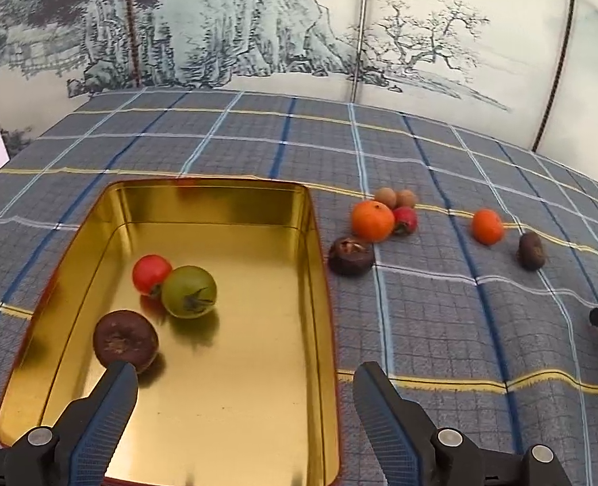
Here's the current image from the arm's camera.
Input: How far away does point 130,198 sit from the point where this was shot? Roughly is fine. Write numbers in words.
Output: twenty-nine centimetres
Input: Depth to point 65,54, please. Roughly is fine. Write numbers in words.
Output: sixty-two centimetres
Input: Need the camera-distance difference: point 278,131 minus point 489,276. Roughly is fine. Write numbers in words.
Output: nineteen centimetres
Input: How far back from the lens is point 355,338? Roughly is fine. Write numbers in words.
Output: twenty-four centimetres
